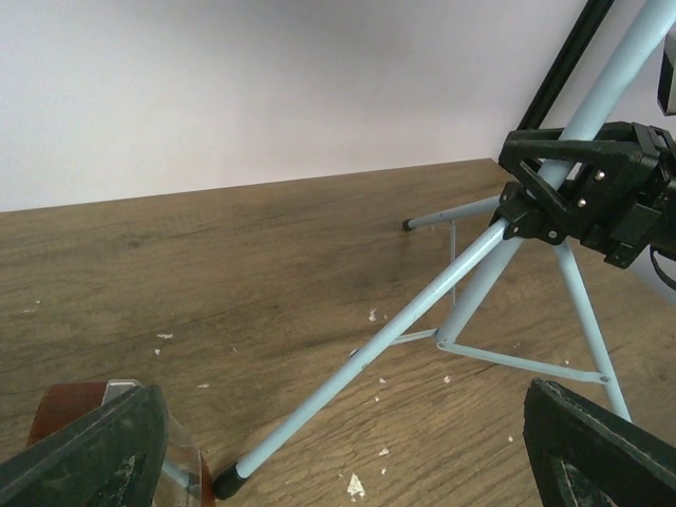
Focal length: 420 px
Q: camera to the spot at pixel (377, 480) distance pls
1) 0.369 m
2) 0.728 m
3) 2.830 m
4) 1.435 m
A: 1
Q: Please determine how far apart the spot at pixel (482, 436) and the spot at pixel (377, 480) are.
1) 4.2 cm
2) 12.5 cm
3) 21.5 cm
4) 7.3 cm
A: 2
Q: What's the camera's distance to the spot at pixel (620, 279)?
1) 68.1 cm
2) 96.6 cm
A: 1
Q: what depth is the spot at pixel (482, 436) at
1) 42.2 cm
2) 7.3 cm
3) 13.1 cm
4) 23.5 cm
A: 1
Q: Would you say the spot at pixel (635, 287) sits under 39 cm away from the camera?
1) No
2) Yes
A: 1
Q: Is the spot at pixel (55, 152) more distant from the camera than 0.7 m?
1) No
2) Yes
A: 1
